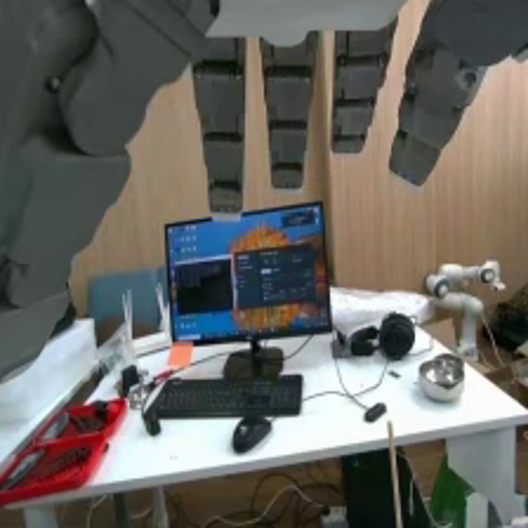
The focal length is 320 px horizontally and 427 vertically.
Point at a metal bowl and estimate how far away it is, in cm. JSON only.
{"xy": [441, 375], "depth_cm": 82.3}
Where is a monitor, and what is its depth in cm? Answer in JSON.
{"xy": [255, 276], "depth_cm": 108.1}
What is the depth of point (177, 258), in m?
1.119
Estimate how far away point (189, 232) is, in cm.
111.4
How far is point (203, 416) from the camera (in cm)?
88.5
